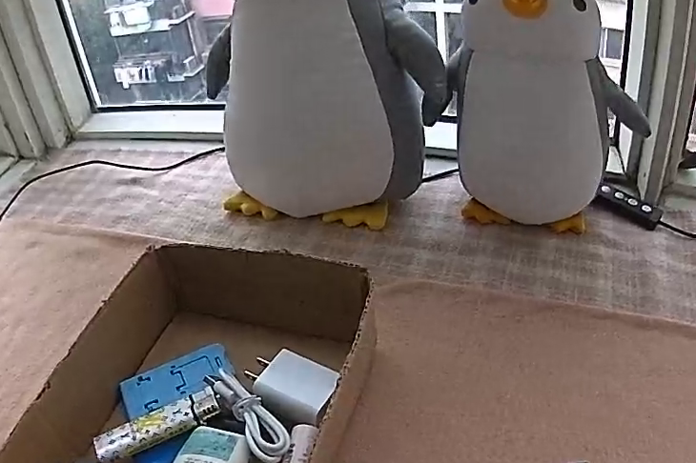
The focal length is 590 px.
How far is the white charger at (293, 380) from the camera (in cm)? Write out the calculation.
Real size ≈ 3.9 cm
Edge pixels: (277, 416), (304, 357)
Size in pixels = √((304 − 277)² + (416 − 357)²) = 65 px
Depth = focal length × real size ÷ size in pixels = 590 × 3.9 ÷ 65 = 35.4 cm
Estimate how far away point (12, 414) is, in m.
0.388
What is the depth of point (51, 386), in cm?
32.3
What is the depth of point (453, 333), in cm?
39.4
